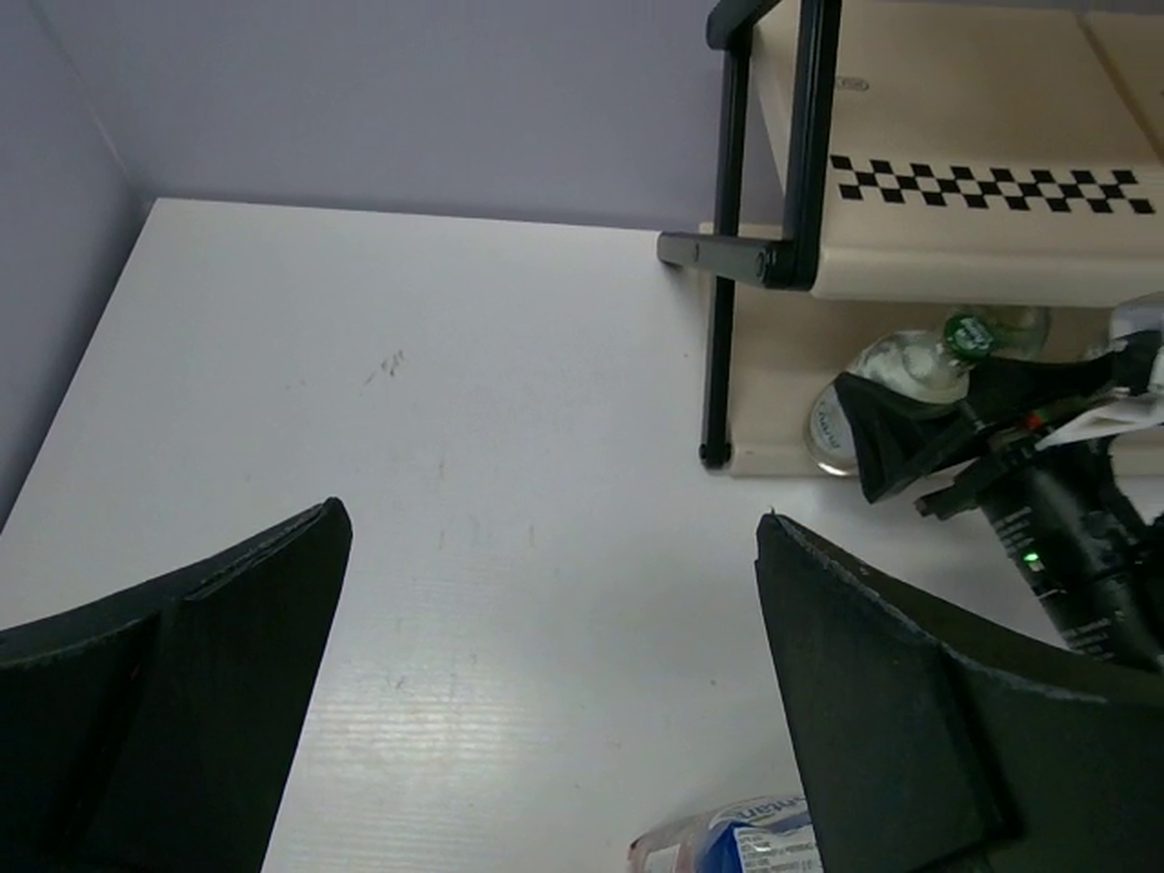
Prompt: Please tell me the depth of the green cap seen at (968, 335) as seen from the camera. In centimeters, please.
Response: The camera is 36.1 centimeters from the green cap seen at (968, 335).

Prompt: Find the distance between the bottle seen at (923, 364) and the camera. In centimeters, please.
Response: Maybe 38.4 centimeters.

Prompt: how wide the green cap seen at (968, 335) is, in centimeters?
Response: I'd say 2.7 centimeters.

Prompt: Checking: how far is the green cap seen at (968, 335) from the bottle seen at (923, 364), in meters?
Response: Somewhere around 0.029 meters.

